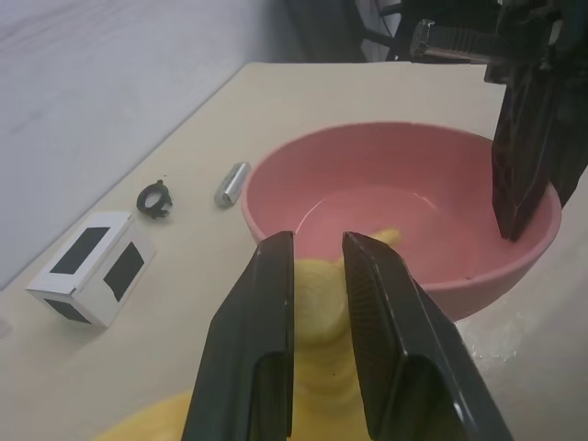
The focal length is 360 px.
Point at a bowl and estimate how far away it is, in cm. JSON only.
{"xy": [417, 179], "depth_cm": 23.8}
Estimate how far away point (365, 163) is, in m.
0.239
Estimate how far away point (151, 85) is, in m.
0.642
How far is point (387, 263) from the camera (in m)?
0.075
